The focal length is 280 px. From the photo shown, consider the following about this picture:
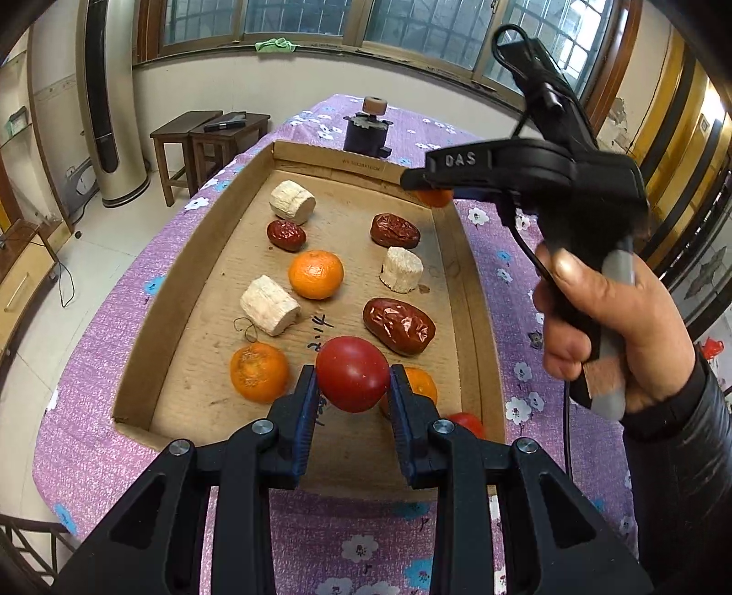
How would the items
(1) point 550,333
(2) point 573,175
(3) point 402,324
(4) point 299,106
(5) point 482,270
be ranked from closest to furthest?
1. (2) point 573,175
2. (1) point 550,333
3. (3) point 402,324
4. (5) point 482,270
5. (4) point 299,106

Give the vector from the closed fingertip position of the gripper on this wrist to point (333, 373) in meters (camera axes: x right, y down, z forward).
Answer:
(-0.007, -0.008, -0.028)

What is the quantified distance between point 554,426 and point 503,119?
1412 mm

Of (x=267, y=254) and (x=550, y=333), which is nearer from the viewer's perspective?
(x=550, y=333)

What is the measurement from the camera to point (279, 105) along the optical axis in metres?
1.17

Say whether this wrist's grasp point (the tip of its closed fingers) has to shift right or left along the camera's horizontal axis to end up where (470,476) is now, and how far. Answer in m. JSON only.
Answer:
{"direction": "right", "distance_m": 0.029}

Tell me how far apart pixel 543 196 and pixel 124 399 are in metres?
0.23

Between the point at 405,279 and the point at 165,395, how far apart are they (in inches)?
7.22

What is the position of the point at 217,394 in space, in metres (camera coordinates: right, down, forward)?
(-0.077, 0.054, 0.143)

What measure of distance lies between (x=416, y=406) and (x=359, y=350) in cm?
3.1

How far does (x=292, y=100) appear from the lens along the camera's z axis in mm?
1141

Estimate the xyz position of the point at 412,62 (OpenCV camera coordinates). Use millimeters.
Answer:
(289, -1135, 970)

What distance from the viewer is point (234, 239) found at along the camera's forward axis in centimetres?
21.5

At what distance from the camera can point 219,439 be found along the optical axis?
129 millimetres

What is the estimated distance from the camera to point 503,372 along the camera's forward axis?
19.8cm

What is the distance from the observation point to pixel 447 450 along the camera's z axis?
0.07 m

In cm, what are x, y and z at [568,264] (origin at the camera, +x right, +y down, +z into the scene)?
(9.8, -1.6, 9.9)

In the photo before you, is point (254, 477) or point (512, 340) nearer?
point (254, 477)

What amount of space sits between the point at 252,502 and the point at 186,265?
15.6 cm

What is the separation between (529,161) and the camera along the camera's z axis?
92 mm

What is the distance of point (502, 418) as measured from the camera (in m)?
0.14

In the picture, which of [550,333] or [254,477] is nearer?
[254,477]

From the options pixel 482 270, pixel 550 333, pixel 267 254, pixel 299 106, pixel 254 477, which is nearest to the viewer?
pixel 254 477

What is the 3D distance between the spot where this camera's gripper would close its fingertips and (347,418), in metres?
0.04

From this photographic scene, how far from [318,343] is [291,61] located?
1446mm

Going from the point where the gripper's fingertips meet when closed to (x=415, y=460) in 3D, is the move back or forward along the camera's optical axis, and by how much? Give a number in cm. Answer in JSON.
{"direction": "back", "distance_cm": 6.3}

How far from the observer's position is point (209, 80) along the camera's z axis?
40.81 inches
